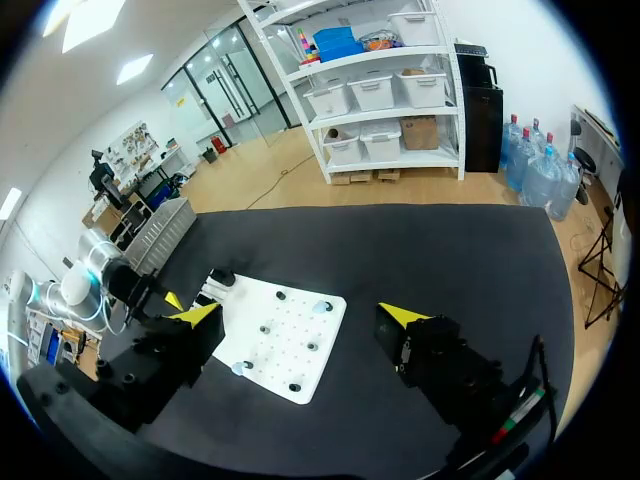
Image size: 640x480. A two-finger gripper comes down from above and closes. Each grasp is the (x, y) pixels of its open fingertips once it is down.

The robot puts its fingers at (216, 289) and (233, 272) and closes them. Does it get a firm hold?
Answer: Yes

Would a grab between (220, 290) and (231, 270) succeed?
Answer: Yes

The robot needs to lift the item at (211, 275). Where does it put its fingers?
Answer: [[221, 298], [232, 264]]

